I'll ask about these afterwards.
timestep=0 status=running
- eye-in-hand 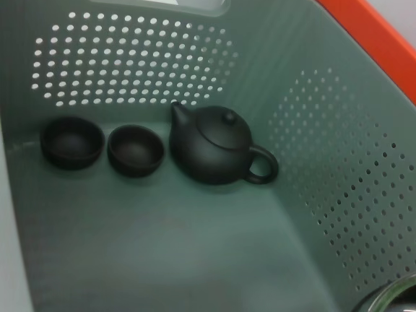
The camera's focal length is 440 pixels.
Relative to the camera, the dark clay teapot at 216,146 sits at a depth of 37.5 centimetres.
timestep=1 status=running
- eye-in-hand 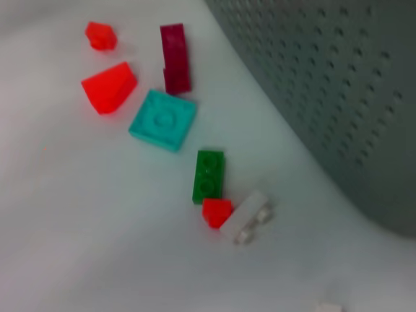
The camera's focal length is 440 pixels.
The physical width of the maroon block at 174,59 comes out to 1.6 centimetres.
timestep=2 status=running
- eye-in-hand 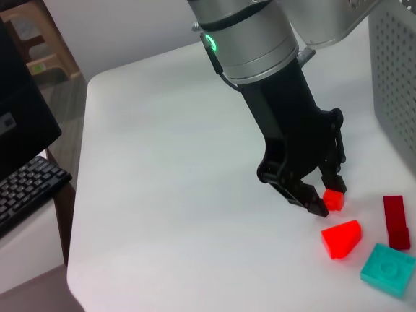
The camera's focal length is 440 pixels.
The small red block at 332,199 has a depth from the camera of 38.5 centimetres.
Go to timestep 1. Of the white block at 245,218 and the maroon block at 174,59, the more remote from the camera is the maroon block.
